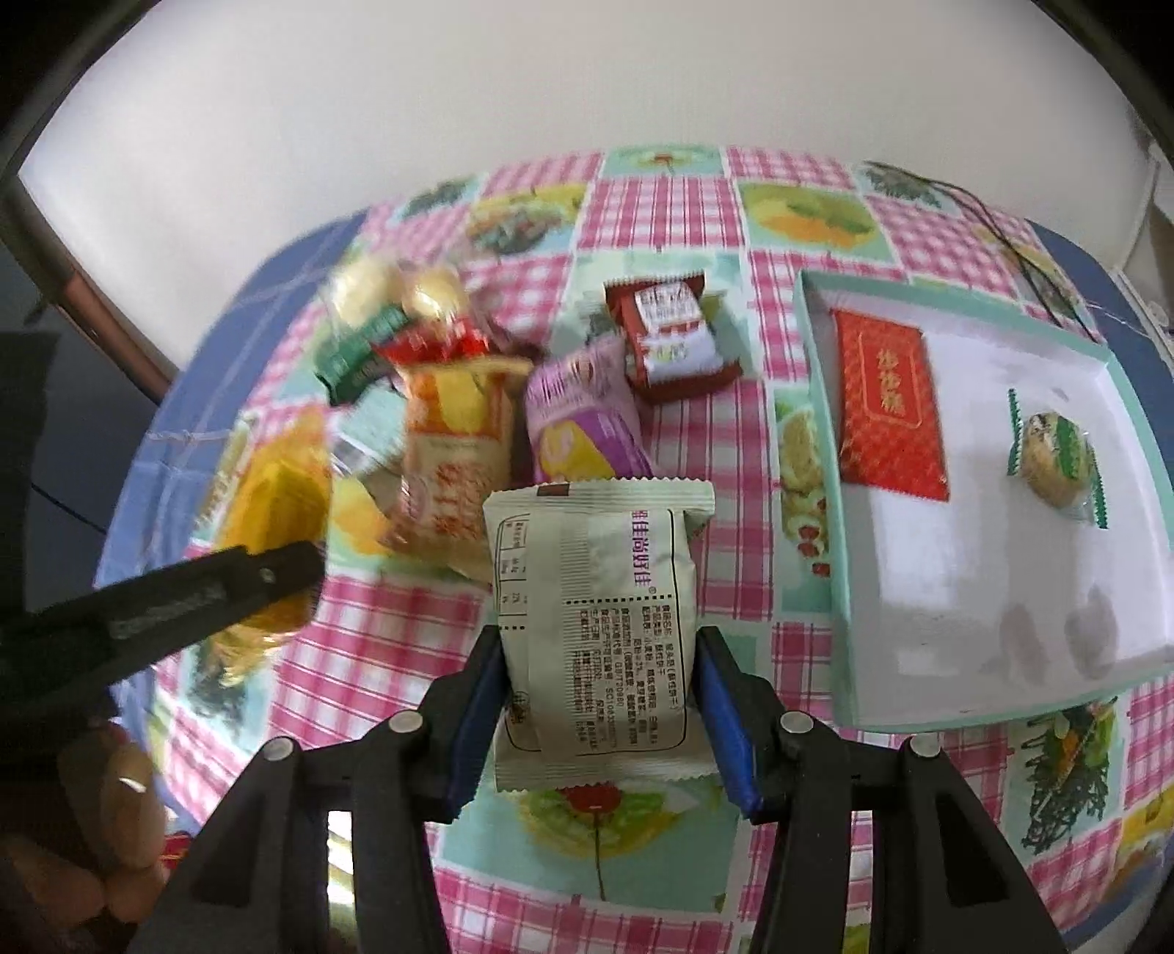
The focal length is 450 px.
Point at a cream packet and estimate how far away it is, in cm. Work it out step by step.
Pixel: (599, 617)
Edges: (500, 637), (700, 628)
Size in pixels = sqrt((700 - 500)^2 + (637 - 628)^2) = 200 px
Physical size ≈ 5.0 cm
Distance from the camera = focal length * physical size / size in pixels = 450 * 5.0 / 200 = 11.2 cm
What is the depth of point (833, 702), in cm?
14.7
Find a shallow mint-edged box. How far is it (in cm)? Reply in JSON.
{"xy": [979, 587], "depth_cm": 14.9}
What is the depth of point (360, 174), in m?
0.404
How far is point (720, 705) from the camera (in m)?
0.086
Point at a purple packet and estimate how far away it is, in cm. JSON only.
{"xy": [580, 419], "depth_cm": 17.7}
